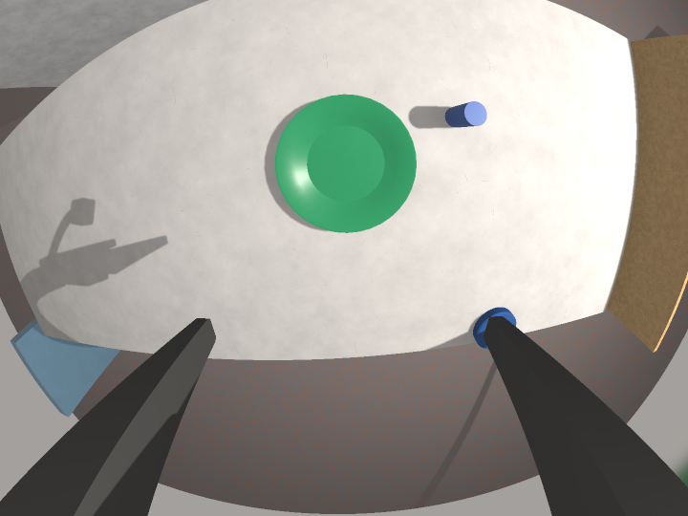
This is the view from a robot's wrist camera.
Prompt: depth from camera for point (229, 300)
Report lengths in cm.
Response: Roughly 46.5 cm.

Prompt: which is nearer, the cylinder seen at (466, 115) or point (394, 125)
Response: It looks like the cylinder seen at (466, 115) is nearer.

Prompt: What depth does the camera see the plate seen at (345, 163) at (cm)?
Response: The depth is 36.9 cm.

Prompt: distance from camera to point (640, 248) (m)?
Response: That's 0.381 m.

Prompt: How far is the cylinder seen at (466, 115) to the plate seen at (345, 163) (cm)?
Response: approx 17.4 cm

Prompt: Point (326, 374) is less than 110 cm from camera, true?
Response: No.

